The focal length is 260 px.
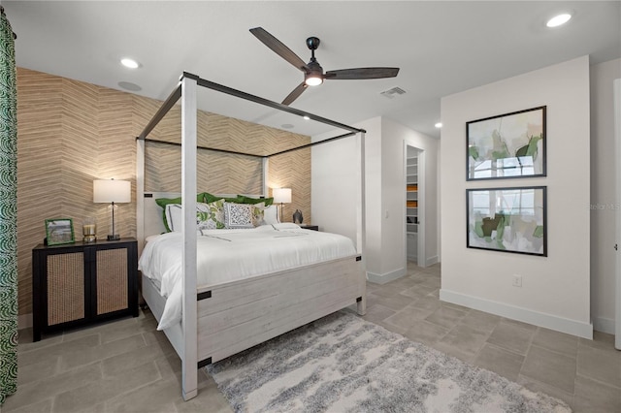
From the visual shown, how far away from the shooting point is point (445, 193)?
11.1 ft

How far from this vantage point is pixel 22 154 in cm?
261

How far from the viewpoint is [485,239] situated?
3.05 metres

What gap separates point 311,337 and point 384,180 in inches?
106

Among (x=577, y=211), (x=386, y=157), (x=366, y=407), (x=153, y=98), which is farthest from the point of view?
(x=386, y=157)

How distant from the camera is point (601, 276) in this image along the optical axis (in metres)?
2.57

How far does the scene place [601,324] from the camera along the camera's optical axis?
99.8 inches

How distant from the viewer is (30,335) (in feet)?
7.96

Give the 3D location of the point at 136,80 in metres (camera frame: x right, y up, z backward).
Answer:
(-1.94, 1.40, -2.90)

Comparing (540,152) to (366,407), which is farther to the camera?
(540,152)

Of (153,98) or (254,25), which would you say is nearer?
(254,25)

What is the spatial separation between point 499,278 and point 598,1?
2518 mm

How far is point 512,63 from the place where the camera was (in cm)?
259

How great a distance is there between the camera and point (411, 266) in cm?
526

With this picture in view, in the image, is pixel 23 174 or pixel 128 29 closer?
pixel 128 29

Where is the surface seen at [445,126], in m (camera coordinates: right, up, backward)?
(1.75, 1.04, -3.38)

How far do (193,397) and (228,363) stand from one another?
1.21 ft

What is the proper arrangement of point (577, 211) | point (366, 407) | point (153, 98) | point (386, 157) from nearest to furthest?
1. point (366, 407)
2. point (577, 211)
3. point (153, 98)
4. point (386, 157)

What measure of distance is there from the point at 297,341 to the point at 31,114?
3.47 metres

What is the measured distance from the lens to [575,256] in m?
2.51

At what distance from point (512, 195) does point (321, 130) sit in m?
3.14

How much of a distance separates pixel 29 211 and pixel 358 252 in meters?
3.42

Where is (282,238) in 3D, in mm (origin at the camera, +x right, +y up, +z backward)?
(-266, -313, -2512)
